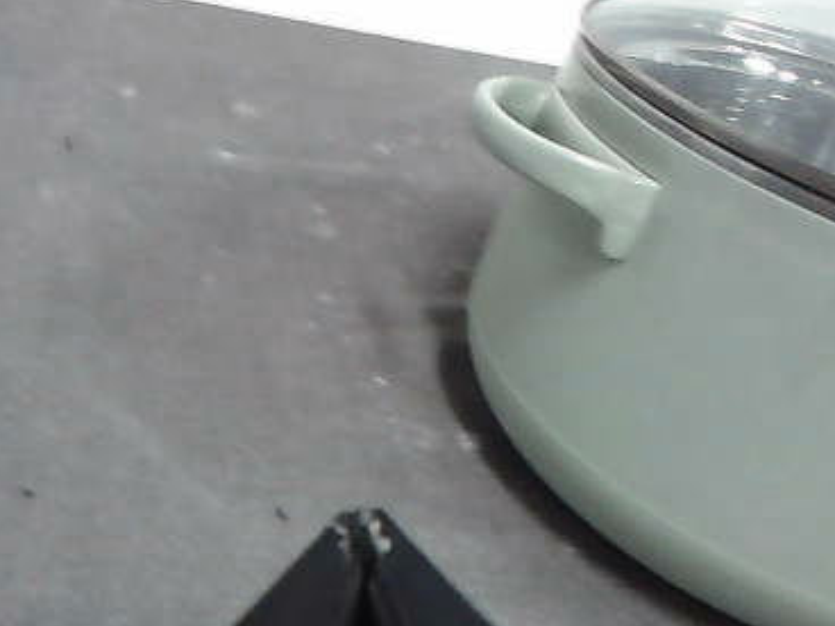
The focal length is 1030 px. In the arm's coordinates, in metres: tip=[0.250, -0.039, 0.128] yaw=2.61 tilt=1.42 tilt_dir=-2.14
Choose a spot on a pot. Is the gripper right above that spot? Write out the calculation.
Pot: at (756, 404)
Going straight down, the gripper lands: below the image
Gap right in the image ~ 0.113 m
Gap up in the image ~ 0.121 m
Image right, in the arm's axes = (cos(yaw), sin(yaw)) = (cos(2.61), sin(2.61)) = (-0.862, 0.507)
Image up, in the arm's axes = (-sin(yaw), cos(yaw)) = (-0.507, -0.862)
Move = gap right * image right + gap up * image up = 0.113 * (-0.862, 0.507) + 0.121 * (-0.507, -0.862) = (-0.159, -0.047) m
New position = tip + move = (0.250, -0.039) + (-0.159, -0.047) = (0.091, -0.086) m
Distance to move = sqrt((-0.159)**2 + (-0.047)**2) = 0.166 m
Lined up (within 0.02 m)? 0.166 >= 0.02, so no
